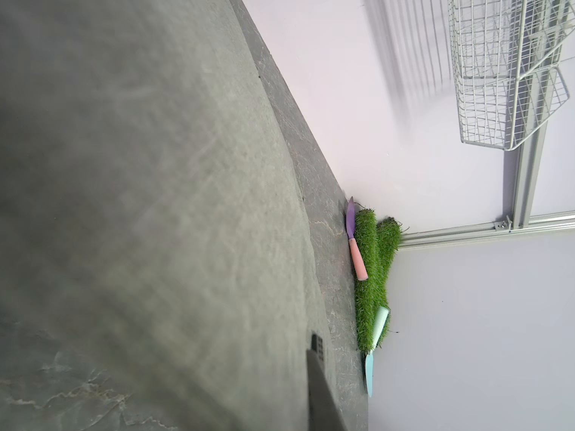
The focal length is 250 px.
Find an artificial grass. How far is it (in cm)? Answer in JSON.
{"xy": [368, 291], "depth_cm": 63.6}
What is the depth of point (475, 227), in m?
0.734
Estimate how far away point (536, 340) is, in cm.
57.7
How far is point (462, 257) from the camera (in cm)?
73.7
